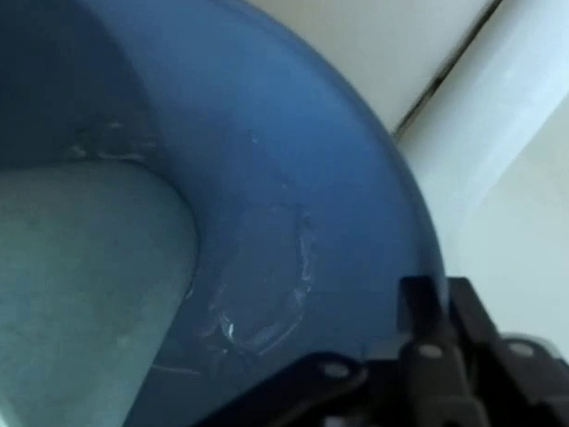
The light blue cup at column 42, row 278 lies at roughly 12.1cm from the camera.
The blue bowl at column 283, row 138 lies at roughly 19.1cm from the camera.
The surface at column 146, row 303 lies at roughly 16.0cm from the camera.
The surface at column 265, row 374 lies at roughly 21.2cm from the camera.
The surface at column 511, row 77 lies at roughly 26.7cm from the camera.
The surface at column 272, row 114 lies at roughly 18.7cm from the camera.
